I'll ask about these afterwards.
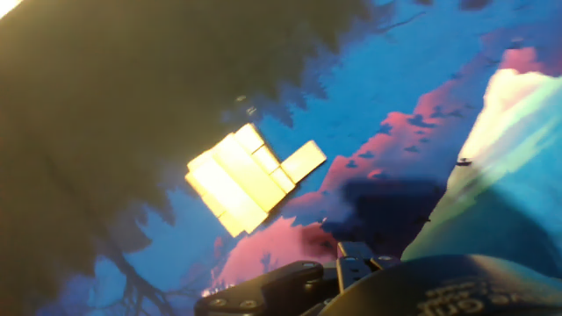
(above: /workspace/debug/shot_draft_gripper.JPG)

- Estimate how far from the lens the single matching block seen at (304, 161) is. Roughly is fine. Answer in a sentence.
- It's roughly 40 centimetres from the lens.
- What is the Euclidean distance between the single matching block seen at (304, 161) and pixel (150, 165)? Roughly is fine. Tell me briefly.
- About 17 centimetres apart.
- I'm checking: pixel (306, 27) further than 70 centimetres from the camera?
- no
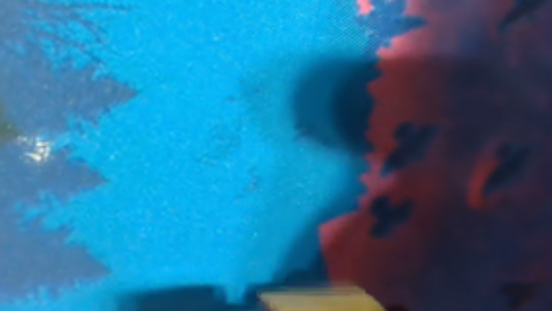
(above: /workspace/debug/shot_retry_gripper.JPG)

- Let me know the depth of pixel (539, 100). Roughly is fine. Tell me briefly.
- Roughly 25 centimetres.
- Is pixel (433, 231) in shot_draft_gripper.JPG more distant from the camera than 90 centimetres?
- no
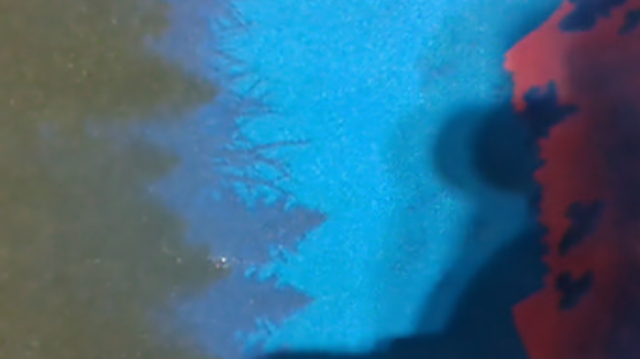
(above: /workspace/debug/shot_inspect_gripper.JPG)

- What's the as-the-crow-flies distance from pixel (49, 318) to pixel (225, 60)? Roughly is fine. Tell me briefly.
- Around 9 centimetres, point to point.
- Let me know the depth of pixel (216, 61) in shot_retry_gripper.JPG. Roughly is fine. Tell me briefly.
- Approximately 24 centimetres.
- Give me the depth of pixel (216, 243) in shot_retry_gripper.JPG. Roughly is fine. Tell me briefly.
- Around 24 centimetres.
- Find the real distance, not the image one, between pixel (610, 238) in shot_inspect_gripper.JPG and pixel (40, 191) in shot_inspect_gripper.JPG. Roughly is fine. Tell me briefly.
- Approximately 17 centimetres.
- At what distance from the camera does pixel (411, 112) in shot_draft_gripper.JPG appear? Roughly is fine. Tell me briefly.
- Looks like 44 centimetres.
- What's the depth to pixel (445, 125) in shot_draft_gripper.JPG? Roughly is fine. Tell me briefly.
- Somewhere near 44 centimetres.
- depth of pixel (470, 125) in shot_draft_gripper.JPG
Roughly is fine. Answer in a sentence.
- Its depth is about 44 centimetres.
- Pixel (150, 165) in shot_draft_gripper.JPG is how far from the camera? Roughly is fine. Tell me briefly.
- Close to 44 centimetres.
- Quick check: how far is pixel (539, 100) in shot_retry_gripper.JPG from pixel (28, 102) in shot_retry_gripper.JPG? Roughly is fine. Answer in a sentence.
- It's about 14 centimetres.
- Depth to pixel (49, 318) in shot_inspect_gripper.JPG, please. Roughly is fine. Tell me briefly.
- 25 centimetres from the camera.
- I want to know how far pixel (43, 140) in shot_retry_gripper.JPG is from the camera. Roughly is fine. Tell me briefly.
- 23 centimetres from the camera.
